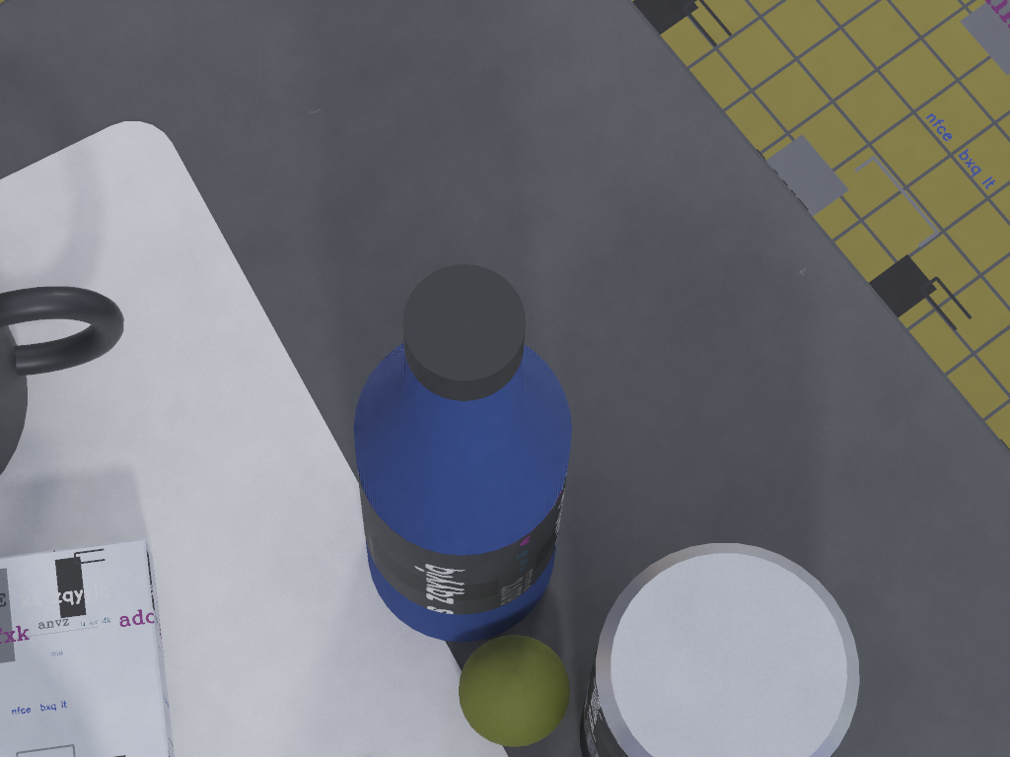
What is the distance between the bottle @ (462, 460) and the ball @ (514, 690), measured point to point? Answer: 14 cm.
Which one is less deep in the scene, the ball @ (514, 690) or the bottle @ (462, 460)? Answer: The bottle.
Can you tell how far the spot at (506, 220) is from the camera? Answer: 96 cm.
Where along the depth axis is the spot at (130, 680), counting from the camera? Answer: 88 cm.
